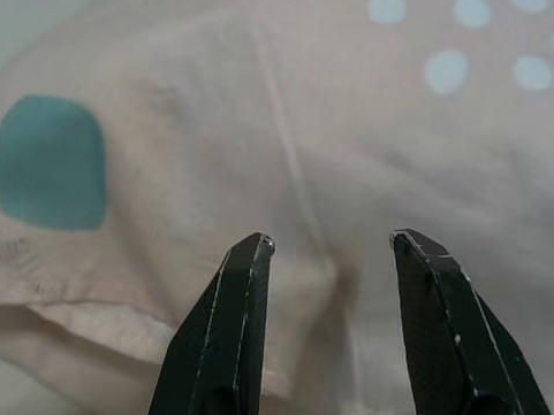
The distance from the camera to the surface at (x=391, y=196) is 4.8in.
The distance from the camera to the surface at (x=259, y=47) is 5.2in.
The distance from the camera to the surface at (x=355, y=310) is 5.1in.
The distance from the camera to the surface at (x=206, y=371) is 2.8in.
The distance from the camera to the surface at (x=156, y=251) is 5.3in.
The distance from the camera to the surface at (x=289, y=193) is 5.0in.
